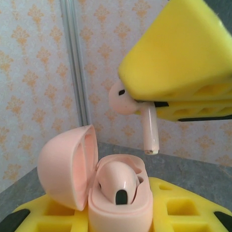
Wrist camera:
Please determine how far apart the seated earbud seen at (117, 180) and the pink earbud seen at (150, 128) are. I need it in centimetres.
2.6 cm
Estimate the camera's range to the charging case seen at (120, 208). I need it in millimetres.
54 mm
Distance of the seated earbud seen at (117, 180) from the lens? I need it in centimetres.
5.7 cm
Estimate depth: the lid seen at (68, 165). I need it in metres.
0.054 m
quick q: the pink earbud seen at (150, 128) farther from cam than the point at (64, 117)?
no
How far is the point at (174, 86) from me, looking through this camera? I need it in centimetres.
6.4 cm
